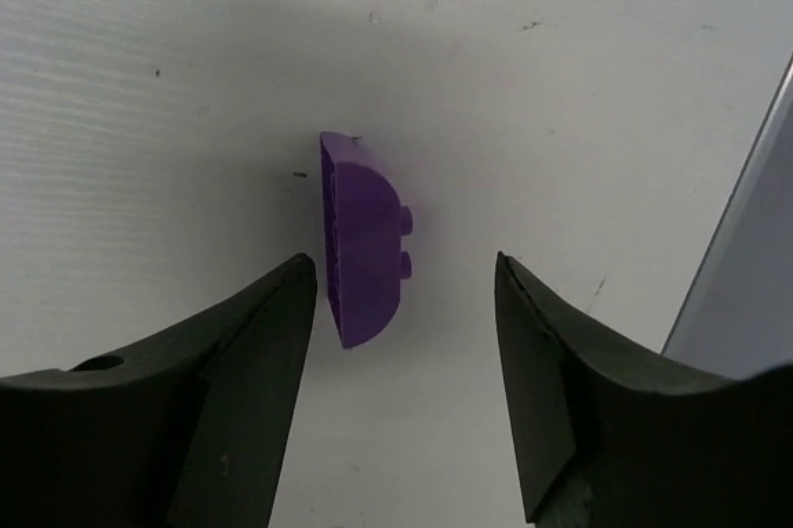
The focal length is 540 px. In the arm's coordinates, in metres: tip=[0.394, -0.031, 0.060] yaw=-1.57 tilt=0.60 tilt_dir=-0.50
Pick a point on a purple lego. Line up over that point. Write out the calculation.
Purple lego: pixel (366, 215)
Where the gripper would land: (389, 243)
Gap right in the picture ≈ -0.007 m
Gap up in the picture ≈ 0.010 m
Picture right, in the arm's axes = (cos(yaw), sin(yaw)) = (cos(-1.57), sin(-1.57)) = (0.001, -1.000)
Picture up, in the arm's axes = (-sin(yaw), cos(yaw)) = (1.000, 0.001)
Move = gap right * picture right + gap up * picture up = -0.007 * (0.001, -1.000) + 0.010 * (1.000, 0.001) = (0.010, 0.007) m
New position = tip + move = (0.394, -0.031) + (0.010, 0.007) = (0.404, -0.024) m
Distance to move = sqrt(0.010^2 + 0.007^2) = 0.012 m
Lined up to begin with (within 0.02 m)? 0.012 < 0.02, so yes
